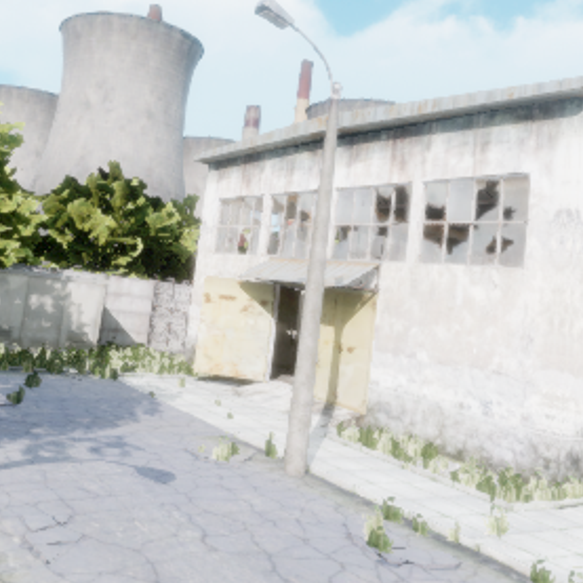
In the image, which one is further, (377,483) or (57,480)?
(377,483)

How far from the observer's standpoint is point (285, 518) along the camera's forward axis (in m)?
12.6

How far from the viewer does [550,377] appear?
18268 millimetres

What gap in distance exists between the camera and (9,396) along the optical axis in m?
18.1

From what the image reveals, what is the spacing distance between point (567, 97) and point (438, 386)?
870 centimetres

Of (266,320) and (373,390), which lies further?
(266,320)

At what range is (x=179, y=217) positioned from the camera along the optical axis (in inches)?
1503

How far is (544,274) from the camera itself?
18.5 metres

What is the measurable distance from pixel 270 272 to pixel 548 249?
33.9 ft

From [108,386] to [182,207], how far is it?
19.0 meters

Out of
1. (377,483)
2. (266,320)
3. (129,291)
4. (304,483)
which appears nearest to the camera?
(304,483)

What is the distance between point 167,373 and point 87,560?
18.5 m

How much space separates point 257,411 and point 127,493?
10724 millimetres

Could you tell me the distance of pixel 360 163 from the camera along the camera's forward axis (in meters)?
24.2

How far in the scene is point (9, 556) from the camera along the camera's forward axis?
8964 mm

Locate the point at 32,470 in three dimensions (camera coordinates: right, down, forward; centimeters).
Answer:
(-496, 334, 1267)

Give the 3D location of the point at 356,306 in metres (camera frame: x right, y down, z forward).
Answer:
(2.04, 0.37, 23.72)

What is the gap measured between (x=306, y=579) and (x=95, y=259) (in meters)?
26.8

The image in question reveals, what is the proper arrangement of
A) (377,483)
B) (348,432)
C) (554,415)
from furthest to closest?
(348,432), (554,415), (377,483)

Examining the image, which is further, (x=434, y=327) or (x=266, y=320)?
(x=266, y=320)

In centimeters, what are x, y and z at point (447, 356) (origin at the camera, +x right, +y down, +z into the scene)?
(430, 174, 2072)

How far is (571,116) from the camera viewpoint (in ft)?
59.8

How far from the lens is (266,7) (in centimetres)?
1421
